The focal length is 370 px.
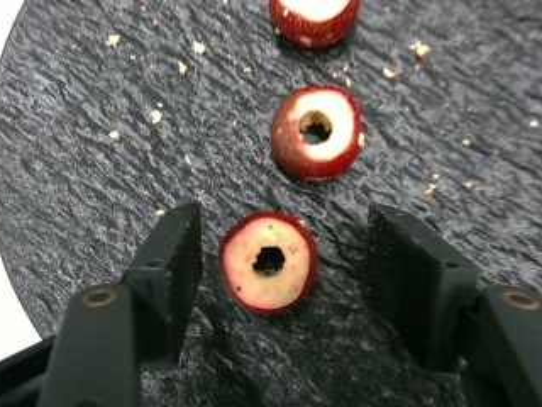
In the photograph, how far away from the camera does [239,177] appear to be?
13.0 cm

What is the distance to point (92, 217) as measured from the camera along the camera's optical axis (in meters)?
0.128

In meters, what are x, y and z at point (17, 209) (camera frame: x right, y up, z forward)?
(-0.089, -0.002, 0.124)

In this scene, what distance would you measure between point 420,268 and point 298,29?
82 mm

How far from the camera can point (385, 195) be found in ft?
0.408

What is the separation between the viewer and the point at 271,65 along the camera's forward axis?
0.131 m

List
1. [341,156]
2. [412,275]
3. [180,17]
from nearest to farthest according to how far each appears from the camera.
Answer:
[412,275]
[341,156]
[180,17]

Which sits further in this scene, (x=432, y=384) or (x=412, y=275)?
(x=432, y=384)

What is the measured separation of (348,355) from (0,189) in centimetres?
13.0

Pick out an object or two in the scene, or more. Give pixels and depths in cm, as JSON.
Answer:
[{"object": "round black slate plate", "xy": [63, 170], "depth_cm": 12.9}]

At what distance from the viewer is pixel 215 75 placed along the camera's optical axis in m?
0.133

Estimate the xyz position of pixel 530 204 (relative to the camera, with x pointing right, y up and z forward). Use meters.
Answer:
(0.078, 0.000, 0.115)

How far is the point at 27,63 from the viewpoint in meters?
0.127

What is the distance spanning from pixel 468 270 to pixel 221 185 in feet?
0.274

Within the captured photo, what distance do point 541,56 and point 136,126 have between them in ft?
0.439

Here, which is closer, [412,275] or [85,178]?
[412,275]

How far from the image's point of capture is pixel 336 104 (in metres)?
0.111

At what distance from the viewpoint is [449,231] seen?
119mm
